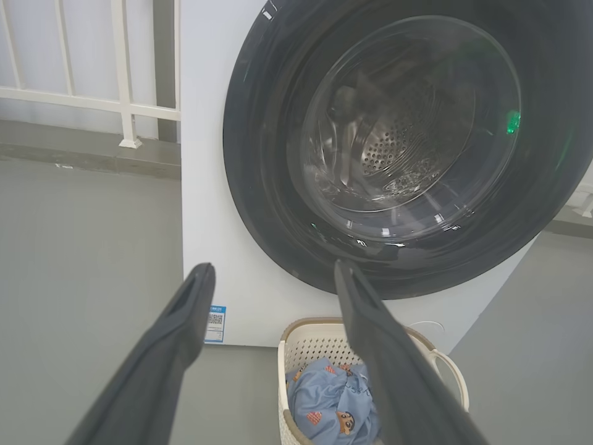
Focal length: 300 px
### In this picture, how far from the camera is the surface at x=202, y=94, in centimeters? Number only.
34.5

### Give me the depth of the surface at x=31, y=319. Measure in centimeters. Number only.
55.9

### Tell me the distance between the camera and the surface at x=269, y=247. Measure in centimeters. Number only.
43.6

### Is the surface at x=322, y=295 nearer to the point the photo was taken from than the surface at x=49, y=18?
Yes.

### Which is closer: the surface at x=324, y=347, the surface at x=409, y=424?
surface at x=409, y=424

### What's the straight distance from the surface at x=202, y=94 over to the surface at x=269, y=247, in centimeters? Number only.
21.6

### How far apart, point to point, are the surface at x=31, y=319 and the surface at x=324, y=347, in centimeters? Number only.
56.3

